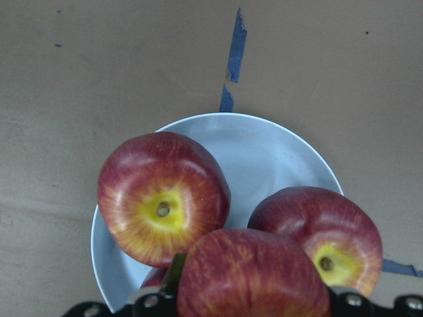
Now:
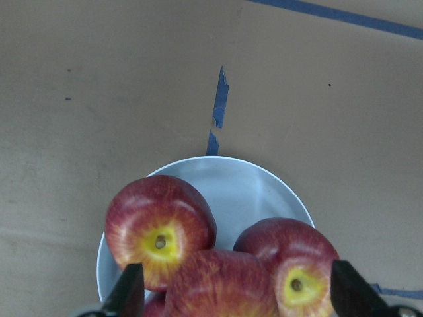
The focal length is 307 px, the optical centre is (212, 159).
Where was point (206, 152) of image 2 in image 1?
[219, 110]
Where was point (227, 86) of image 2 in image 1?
[244, 32]
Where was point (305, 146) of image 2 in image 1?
[335, 105]
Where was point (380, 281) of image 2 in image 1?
[415, 262]
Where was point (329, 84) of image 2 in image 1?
[366, 32]
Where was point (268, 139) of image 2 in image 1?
[291, 96]
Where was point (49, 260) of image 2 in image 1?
[40, 231]
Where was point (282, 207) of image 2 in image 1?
[306, 175]
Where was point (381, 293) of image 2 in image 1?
[415, 276]
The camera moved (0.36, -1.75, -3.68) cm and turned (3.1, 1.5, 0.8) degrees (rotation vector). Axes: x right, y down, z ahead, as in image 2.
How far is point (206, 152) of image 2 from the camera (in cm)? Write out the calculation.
In image 1: (219, 110)
Lens distortion: small
Without the rotation = (219, 110) rotated by (-3.1, -1.5, -0.8) degrees = (210, 127)
Parallax in y = 127 − 152 = -25 px
Pixels from centre = 127 − 159 = -32 px
Depth = (focal length × move down − pixels from centre × move ahead) / parallax = (307 × (-1.75) − (-32) × (-3.68)) / (-25) = (-537.25 − 117.76) / (-25) = -655.01 / (-25) = 26.2 cm
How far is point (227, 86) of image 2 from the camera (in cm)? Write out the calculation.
In image 1: (244, 32)
Lens distortion: small
Without the rotation = (244, 32) rotated by (-3.1, -1.5, -0.8) degrees = (234, 51)
Parallax in y = 51 − 86 = -35 px
Pixels from centre = 51 − 159 = -108 px
Depth = (focal length × move down − pixels from centre × move ahead) / parallax = (307 × (-1.75) − (-108) × (-3.68)) / (-35) = (-537.25 − 397.44) / (-35) = -934.69 / (-35) = 26.7 cm
